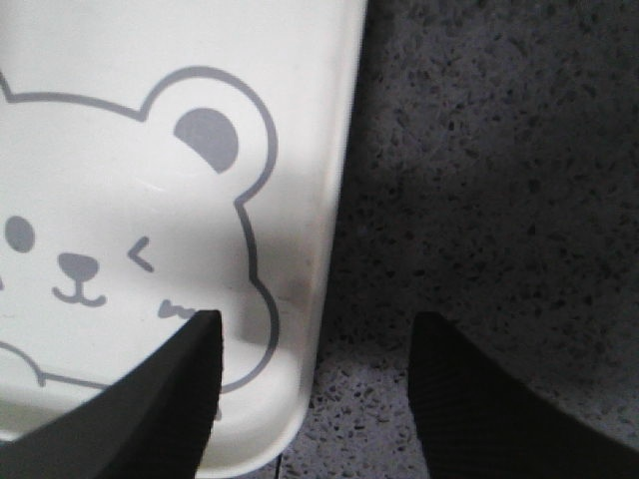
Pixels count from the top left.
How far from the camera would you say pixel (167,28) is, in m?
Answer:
0.116 meters
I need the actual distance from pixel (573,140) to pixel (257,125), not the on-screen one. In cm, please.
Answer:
7.4 centimeters
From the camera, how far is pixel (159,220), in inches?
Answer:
5.1 inches
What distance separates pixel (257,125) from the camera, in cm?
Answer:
11.9 centimeters
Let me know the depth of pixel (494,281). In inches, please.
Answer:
5.0 inches
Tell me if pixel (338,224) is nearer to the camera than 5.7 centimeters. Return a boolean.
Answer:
false
